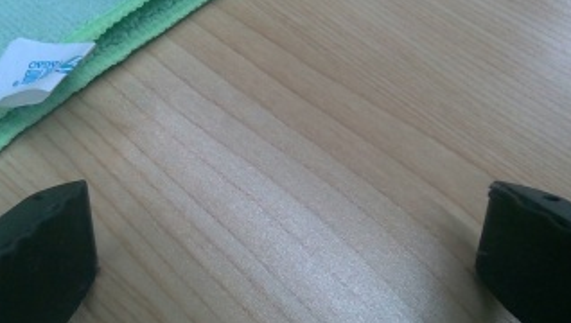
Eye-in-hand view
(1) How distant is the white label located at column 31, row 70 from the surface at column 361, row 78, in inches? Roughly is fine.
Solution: 4 in
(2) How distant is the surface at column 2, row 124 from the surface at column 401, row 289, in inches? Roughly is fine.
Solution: 5 in
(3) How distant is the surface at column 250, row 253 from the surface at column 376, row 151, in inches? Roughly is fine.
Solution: 2 in
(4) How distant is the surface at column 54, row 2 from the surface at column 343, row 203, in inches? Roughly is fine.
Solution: 4 in
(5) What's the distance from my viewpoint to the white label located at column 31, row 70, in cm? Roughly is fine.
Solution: 10 cm
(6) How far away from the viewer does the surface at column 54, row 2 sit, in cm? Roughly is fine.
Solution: 12 cm
